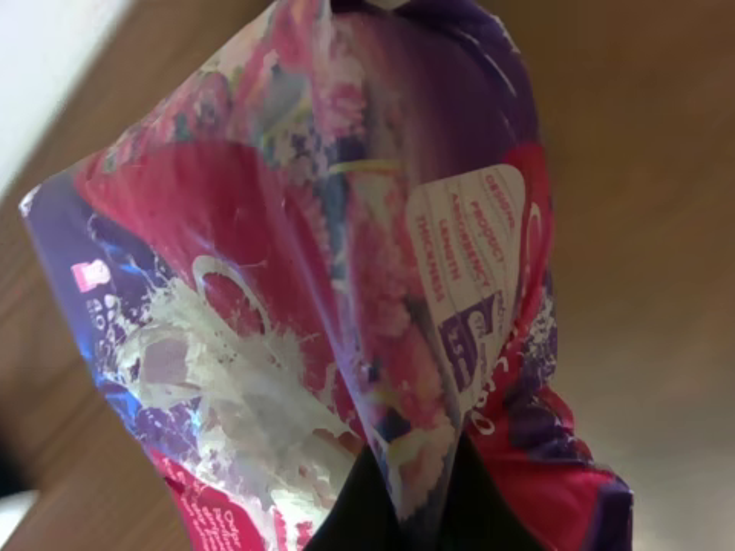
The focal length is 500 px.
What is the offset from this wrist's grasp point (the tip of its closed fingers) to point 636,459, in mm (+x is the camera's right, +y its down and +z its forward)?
(112, 47, 116)

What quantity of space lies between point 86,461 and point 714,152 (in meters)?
0.392

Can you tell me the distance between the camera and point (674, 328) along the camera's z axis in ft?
0.655

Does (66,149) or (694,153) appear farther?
(66,149)

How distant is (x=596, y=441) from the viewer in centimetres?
21.5

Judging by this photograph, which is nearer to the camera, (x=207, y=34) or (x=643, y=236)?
(x=643, y=236)

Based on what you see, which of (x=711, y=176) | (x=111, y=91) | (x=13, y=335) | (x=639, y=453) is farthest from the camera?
(x=13, y=335)

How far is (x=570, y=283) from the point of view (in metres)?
0.214

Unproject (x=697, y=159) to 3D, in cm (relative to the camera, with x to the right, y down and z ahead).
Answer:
(13.4, -4.7, 19.1)

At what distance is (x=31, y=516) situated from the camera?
1.176 feet

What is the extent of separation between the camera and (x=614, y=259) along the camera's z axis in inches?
8.11

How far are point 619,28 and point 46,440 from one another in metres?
0.411

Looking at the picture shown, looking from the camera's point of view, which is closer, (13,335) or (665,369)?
(665,369)

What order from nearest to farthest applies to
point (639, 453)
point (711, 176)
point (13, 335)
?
1. point (711, 176)
2. point (639, 453)
3. point (13, 335)

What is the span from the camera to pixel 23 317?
0.345 metres

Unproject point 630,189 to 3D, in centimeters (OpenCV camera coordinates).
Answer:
(11.1, -3.7, 20.1)

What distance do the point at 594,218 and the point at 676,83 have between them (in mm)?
62

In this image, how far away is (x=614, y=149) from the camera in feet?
0.664

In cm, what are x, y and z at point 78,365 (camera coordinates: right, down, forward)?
(-18.3, 5.7, 33.0)

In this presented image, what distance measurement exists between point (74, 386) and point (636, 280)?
0.337 metres

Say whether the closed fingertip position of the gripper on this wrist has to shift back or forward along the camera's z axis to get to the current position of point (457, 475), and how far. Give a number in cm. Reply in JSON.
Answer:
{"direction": "back", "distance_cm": 2.7}

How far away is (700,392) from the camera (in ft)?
0.652

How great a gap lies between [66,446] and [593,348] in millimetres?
333

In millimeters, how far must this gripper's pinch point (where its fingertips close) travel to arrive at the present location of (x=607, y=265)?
153

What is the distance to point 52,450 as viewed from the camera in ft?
1.133

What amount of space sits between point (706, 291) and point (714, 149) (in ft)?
0.190

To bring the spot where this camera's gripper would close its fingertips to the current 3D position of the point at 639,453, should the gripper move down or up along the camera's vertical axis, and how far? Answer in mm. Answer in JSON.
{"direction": "down", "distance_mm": 44}
